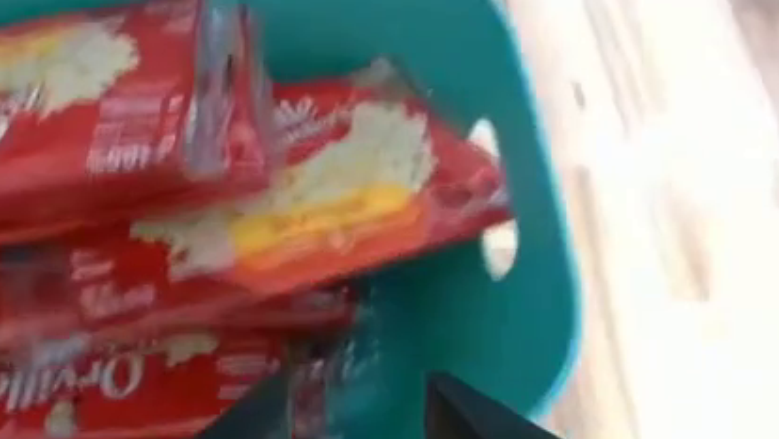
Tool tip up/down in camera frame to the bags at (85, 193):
up
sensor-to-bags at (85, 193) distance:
17.6 cm
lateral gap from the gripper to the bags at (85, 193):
left by 7.5 cm
